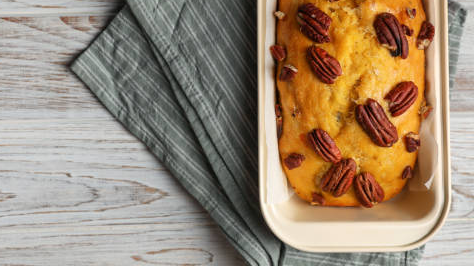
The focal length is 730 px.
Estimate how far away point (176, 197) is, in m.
0.58
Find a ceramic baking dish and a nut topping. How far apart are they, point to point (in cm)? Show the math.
Ceramic baking dish: pixel (410, 204), depth ≈ 52.5 cm
Nut topping: pixel (376, 123), depth ≈ 49.7 cm
Difference in the image plane ≈ 6.7 cm
Depth difference = 52.5 - 49.7 = 2.8 cm
Distance = √(difference in the image plane² + depth difference²) = √(6.7² + 2.8²) = 7.3 cm
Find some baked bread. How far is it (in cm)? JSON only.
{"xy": [349, 66], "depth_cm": 50.3}
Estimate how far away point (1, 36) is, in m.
0.59
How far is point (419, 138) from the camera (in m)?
0.52
